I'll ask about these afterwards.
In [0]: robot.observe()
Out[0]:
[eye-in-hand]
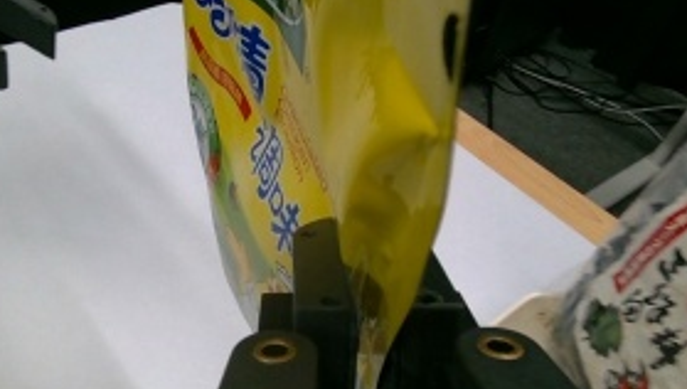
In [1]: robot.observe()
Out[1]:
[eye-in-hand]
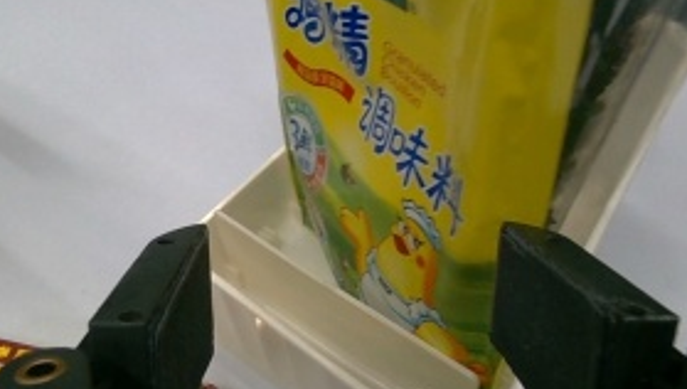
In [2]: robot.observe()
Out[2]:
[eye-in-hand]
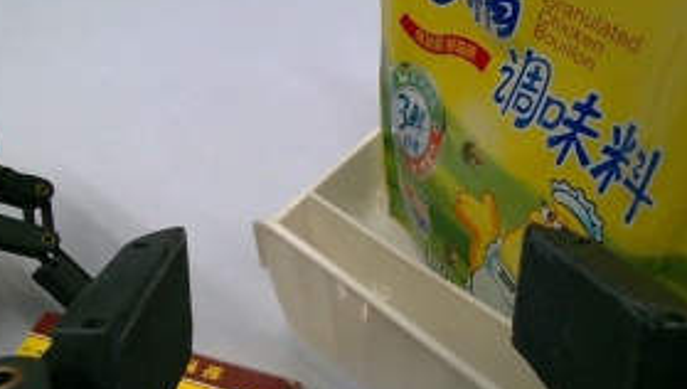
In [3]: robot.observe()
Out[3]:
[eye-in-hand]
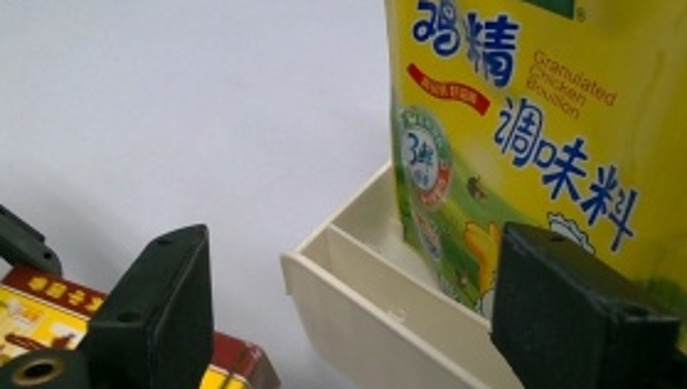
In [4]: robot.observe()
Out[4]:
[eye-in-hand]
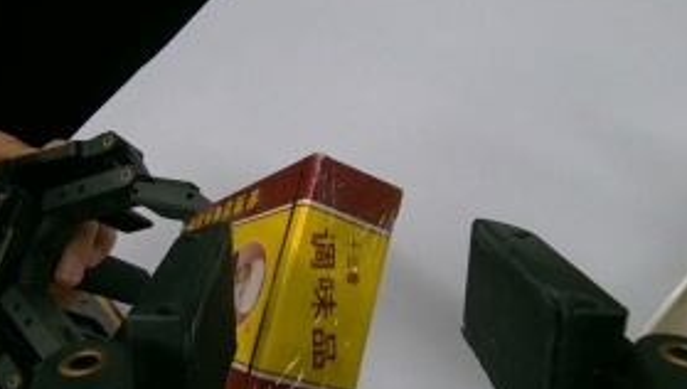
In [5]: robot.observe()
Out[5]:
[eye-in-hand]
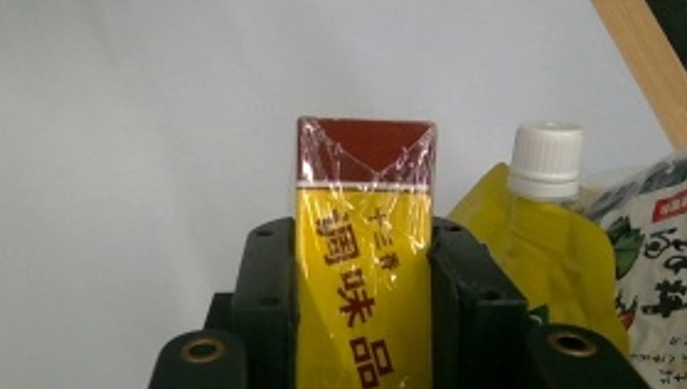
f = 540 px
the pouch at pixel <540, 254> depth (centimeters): 17
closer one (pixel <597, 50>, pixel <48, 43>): pixel <48, 43>
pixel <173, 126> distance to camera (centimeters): 35
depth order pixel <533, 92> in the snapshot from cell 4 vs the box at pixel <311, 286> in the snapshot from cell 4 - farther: pixel <533, 92> in the snapshot from cell 4
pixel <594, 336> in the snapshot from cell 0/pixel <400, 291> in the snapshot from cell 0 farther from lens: pixel <594, 336> in the snapshot from cell 0
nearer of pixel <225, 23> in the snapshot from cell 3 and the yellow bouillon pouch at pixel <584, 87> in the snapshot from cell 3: yellow bouillon pouch at pixel <584, 87> in the snapshot from cell 3
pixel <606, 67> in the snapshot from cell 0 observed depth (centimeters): 212
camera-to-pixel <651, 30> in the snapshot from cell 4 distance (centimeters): 39
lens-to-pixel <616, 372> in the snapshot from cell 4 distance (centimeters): 7
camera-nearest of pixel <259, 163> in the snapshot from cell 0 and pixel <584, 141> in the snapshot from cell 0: pixel <259, 163> in the snapshot from cell 0
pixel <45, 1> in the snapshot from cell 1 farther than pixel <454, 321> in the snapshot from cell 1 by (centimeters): 30
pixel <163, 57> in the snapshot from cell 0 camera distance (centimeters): 58
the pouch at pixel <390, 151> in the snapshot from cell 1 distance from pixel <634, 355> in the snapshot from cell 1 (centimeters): 10
